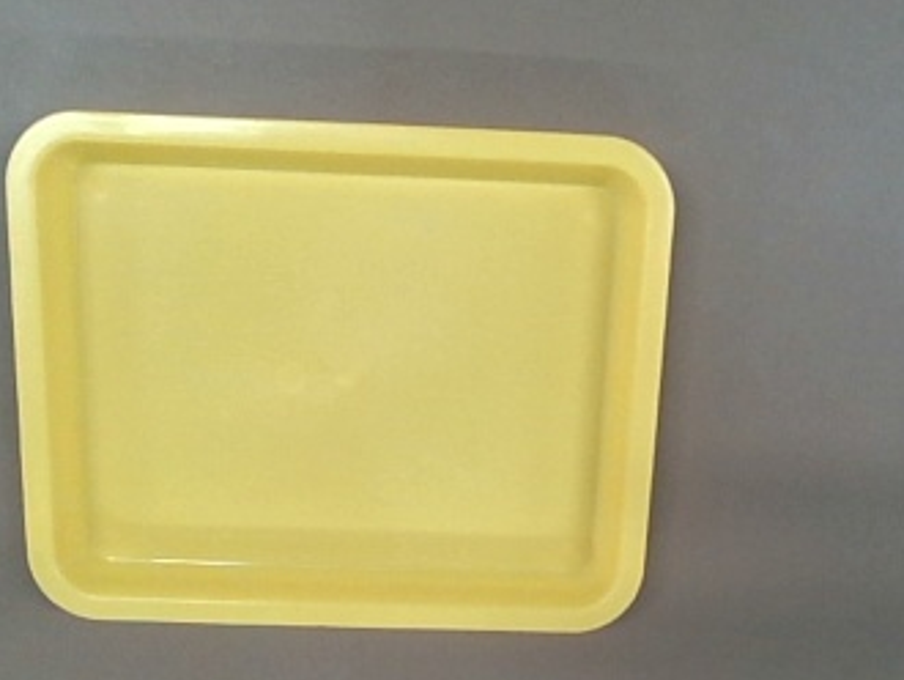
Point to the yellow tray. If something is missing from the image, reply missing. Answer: column 335, row 363
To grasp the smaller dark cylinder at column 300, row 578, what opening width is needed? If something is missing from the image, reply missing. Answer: missing
